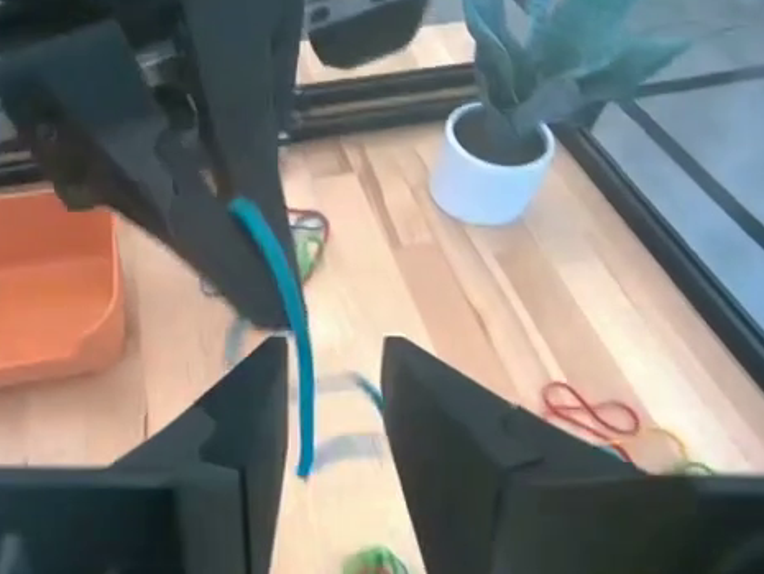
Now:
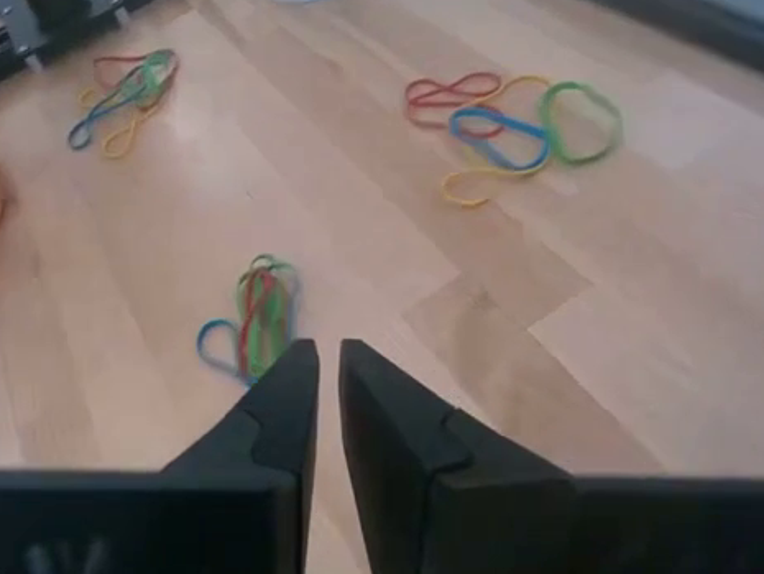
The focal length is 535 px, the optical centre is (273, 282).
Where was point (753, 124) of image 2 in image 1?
out of view
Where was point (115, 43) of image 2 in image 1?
hidden
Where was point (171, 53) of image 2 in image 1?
[324, 221]
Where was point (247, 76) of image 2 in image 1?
[395, 290]
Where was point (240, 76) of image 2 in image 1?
[388, 286]
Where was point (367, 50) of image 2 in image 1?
[517, 316]
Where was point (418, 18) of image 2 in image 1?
[572, 301]
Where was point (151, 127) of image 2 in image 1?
hidden
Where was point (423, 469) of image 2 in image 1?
on the gripper
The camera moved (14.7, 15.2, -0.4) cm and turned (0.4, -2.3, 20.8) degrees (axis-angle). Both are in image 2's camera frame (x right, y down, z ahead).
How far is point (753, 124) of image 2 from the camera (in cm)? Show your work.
Match in image 1: out of view, so can't triangulate
Depth by eye ≈ 32.5 cm
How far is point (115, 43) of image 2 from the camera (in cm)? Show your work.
Match in image 1: hidden, so can't triangulate
Depth by eye ≈ 56.3 cm
